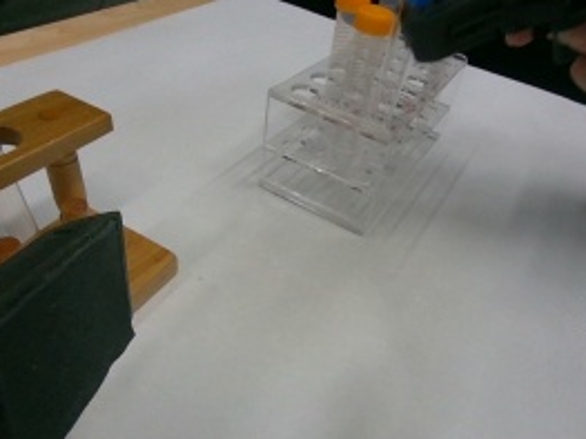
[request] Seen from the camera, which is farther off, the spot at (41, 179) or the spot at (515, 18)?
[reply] Between the spot at (41, 179) and the spot at (515, 18), the object deeper in the scene is the spot at (41, 179).
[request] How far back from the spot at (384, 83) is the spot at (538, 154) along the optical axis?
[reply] Along the optical axis, the spot at (538, 154) lies beyond the spot at (384, 83) by 98 mm.
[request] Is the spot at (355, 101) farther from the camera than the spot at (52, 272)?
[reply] yes
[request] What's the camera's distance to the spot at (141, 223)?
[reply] Seen from the camera, the spot at (141, 223) lies at a depth of 290 mm.
